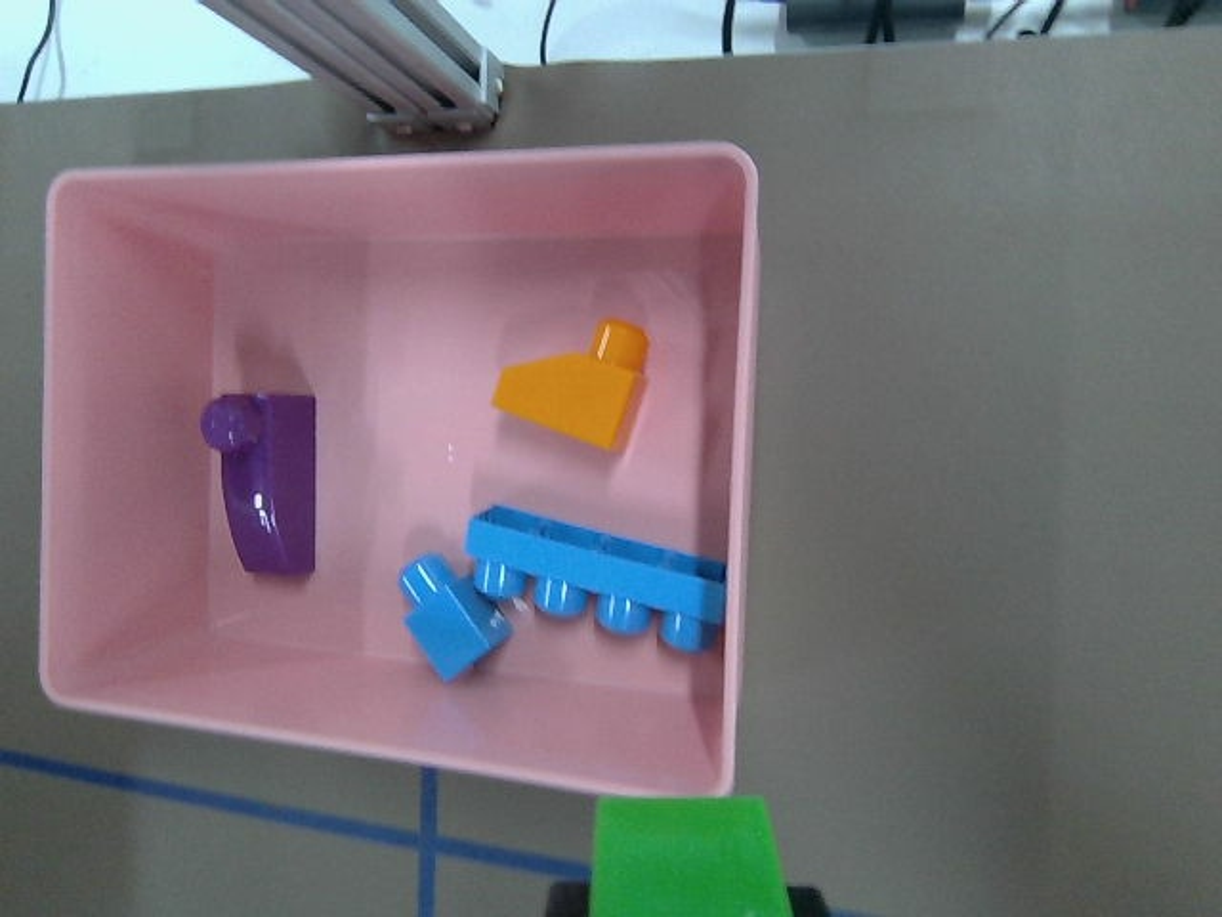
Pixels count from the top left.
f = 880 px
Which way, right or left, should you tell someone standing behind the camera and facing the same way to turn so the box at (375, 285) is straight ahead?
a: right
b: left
b

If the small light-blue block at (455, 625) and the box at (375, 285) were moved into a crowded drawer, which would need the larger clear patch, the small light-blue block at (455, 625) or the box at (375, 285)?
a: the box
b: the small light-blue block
a

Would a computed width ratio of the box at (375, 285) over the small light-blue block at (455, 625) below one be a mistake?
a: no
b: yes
b

